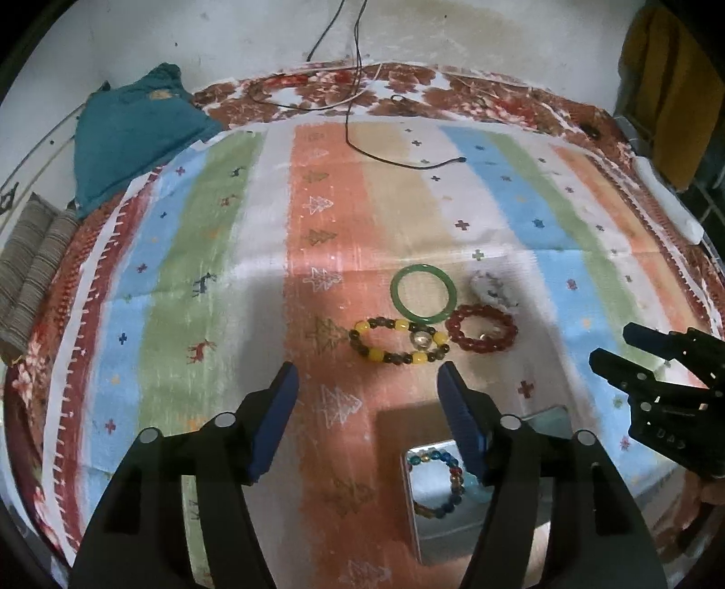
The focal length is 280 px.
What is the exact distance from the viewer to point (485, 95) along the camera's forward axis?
0.630 meters

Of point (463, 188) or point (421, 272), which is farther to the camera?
point (463, 188)

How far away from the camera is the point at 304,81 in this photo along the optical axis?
0.610 meters

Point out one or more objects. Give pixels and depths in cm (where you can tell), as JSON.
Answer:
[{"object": "red floral sheet", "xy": [453, 89], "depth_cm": 62.7}, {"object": "multicoloured glass-bead bracelet", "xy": [437, 480]}]

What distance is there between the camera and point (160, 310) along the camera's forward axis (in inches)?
10.57

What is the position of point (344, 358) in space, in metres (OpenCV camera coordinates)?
(-0.021, 0.055, 0.253)

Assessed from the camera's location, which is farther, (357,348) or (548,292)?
(548,292)

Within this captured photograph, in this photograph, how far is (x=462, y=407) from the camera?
8.6 centimetres

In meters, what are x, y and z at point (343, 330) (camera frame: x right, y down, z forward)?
(-0.023, 0.030, 0.268)

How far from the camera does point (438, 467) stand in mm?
203

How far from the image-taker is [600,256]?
348 millimetres

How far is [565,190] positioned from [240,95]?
869 millimetres

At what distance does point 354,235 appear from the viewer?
33.7 cm

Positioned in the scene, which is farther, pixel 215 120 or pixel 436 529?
pixel 215 120

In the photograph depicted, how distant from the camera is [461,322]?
282 mm

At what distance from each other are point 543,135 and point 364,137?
1.854 feet

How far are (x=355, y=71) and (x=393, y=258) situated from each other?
717 millimetres

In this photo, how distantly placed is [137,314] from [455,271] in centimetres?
40.0
